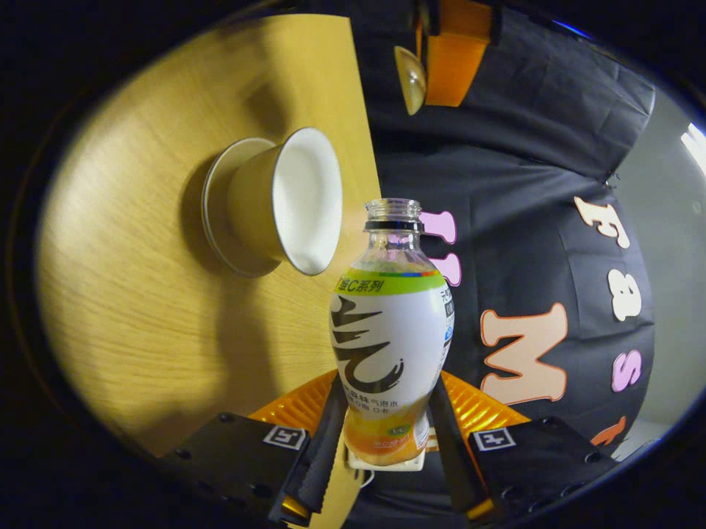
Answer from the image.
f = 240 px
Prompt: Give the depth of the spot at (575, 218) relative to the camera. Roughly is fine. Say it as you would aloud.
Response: Sixty-four centimetres

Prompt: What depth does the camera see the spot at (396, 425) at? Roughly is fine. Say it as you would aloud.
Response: Ten centimetres

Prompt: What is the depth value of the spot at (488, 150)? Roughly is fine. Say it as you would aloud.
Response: Seventy-five centimetres

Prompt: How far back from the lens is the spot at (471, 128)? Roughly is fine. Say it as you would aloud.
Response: Sixty-eight centimetres

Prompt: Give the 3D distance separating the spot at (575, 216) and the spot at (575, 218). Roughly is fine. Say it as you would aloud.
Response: Two centimetres

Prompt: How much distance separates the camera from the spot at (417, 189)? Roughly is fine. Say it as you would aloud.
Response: Eighty-three centimetres

